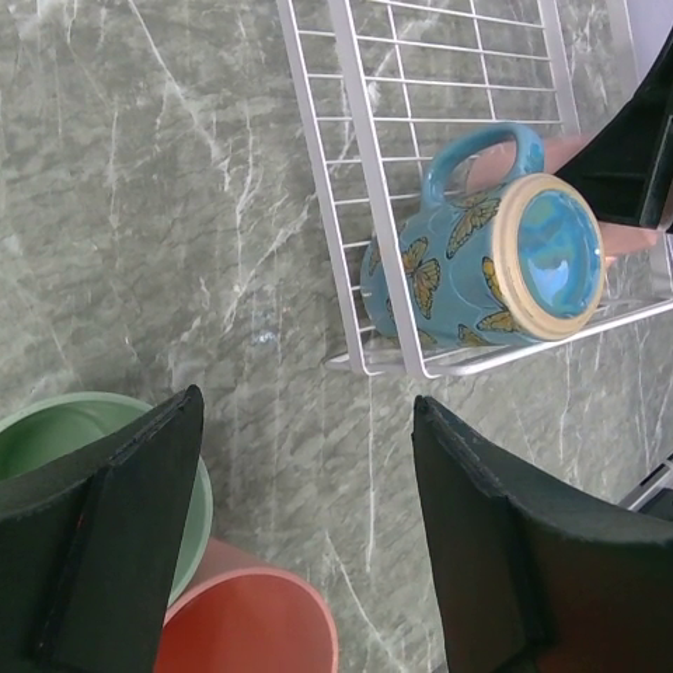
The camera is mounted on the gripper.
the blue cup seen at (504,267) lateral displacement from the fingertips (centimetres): right: 8.4
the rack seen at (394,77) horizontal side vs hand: right
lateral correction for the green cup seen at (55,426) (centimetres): left: 14.2
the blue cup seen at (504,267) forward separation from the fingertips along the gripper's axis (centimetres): 10.3
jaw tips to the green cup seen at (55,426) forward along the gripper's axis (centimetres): 6.7
